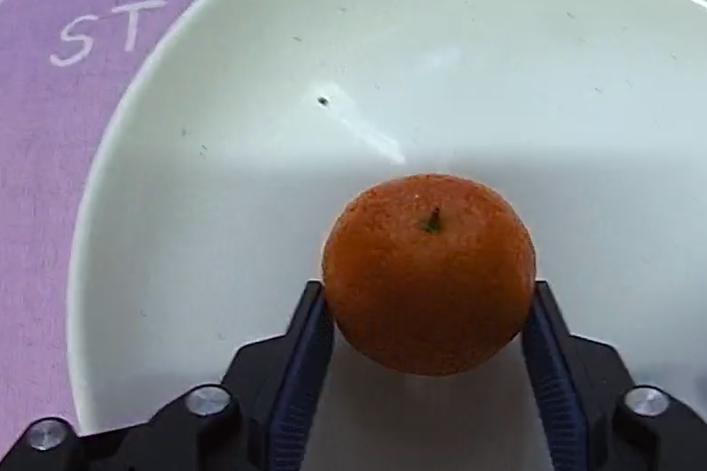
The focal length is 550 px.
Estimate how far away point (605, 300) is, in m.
0.136
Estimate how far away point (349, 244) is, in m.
0.104
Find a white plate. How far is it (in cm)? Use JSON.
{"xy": [680, 124], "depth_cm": 15.9}
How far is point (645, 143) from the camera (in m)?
0.156
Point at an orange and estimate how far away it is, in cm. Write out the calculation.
Location: (425, 257)
Edges: (323, 274), (534, 274)
Apparent span = 534 - 323 = 211 px
Real span ≈ 4.2 cm
Distance from the camera = focal length * real span / apparent span = 550 * 4.2 / 211 = 10.9 cm
